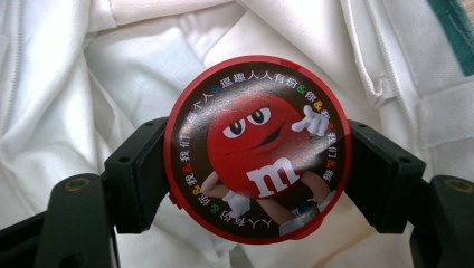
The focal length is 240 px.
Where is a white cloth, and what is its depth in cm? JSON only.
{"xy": [103, 58], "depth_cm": 18.0}
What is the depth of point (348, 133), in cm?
8.6
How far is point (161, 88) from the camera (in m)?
0.185
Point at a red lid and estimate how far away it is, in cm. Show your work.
Position in the image: (257, 135)
Edge pixels: (164, 150), (350, 150)
Size in pixels = 350 - 164 = 186 px
Real size ≈ 6.6 cm
Depth = focal length · real size / size in pixels = 240 · 6.6 / 186 = 8.5 cm
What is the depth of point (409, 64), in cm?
11.9
